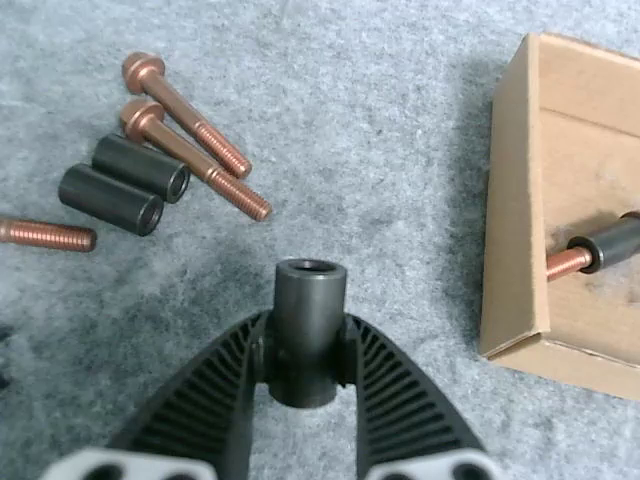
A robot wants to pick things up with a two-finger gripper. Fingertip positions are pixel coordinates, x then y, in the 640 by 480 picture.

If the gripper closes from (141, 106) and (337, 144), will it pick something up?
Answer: No

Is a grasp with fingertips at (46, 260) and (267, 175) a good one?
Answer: No

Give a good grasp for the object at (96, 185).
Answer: [[120, 256], [221, 108]]

